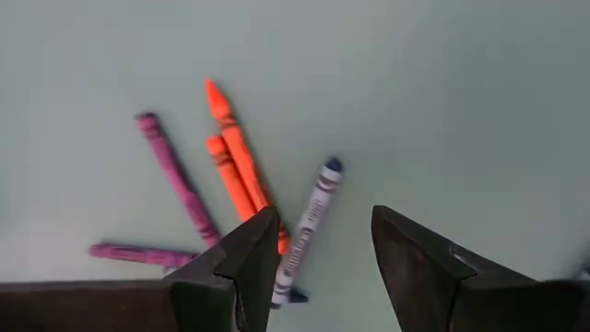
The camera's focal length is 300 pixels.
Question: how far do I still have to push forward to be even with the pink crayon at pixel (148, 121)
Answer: 5.2 centimetres forward.

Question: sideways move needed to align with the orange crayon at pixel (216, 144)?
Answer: About 5.0 centimetres to the left, I think.

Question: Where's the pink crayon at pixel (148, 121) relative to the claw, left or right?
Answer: Confirmed: left.

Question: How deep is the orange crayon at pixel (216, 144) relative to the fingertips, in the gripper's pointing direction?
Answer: 4.3 centimetres from the fingertips.

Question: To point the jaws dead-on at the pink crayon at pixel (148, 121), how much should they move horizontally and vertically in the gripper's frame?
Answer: The gripper should go 8.5 centimetres to the left and 2.7 centimetres up.

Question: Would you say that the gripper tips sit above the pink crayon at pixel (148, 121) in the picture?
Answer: No.

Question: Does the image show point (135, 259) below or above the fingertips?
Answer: Point (135, 259) appears below the fingertips in the image.

